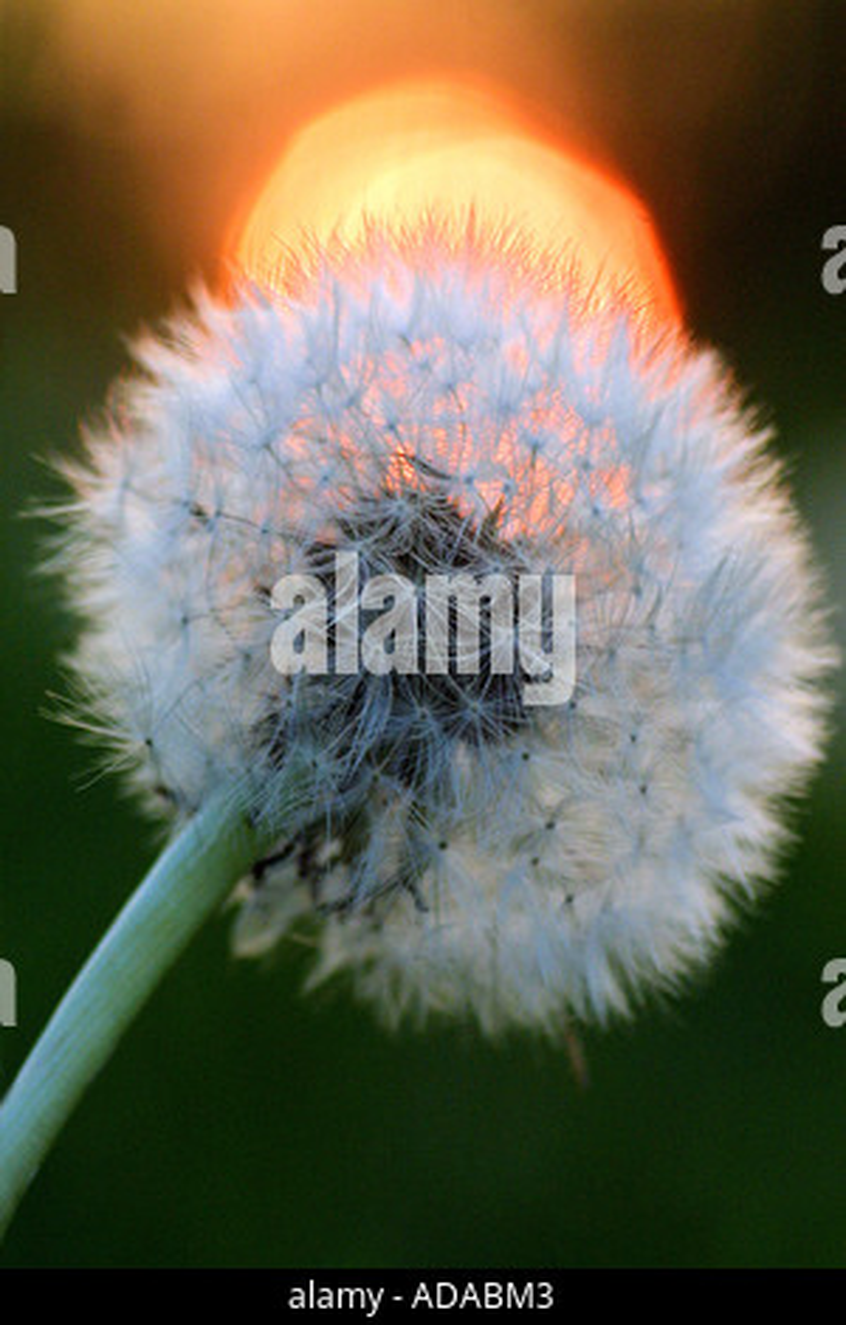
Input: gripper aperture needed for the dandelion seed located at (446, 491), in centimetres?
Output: My estimate is 4.5 centimetres.
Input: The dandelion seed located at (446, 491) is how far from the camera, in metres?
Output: 0.112 metres.
